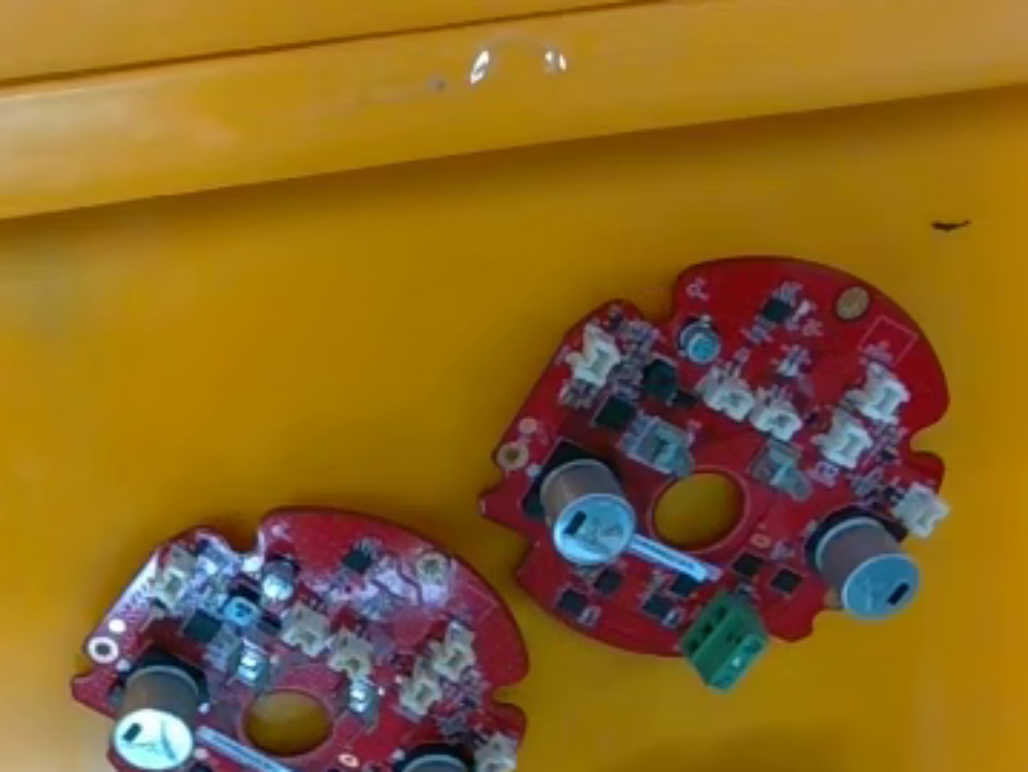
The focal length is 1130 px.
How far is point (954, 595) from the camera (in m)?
0.261
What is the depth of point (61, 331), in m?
0.209
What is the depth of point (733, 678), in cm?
24.1
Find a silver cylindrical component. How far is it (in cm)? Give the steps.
Pixel: (865, 566)
Endpoints: (835, 527), (897, 609)
Apparent size = sqrt((897 - 835)^2 + (609 - 527)^2) = 103 px
True size: about 2.1 cm
Distance = focal length * true size / apparent size = 1130 * 2.1 / 103 = 23.0 cm
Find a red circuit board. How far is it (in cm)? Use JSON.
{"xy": [409, 609], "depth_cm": 22.9}
